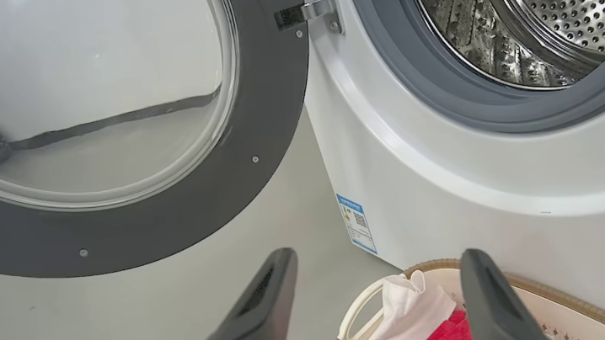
<question>I want to know how far the surface at [525, 128] is from the camera. Measure in centimetres.</question>
<answer>35</answer>
<question>I want to know how far the surface at [387, 82] is from the camera. Measure in centimetres.</question>
<answer>48</answer>
<question>I want to know how far the surface at [415, 105] is from the camera. Measure in centimetres.</question>
<answer>46</answer>
